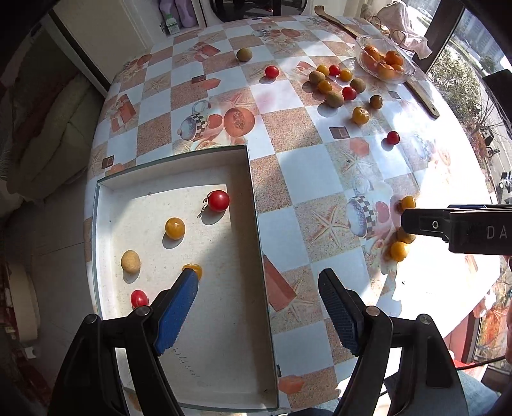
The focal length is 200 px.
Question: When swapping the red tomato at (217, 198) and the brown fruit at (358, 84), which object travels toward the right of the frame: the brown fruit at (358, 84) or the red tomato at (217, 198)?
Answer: the red tomato

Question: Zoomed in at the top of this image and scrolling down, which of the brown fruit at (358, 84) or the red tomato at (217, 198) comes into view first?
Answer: the brown fruit

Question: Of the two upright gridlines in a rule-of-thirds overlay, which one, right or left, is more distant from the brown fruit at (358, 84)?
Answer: left

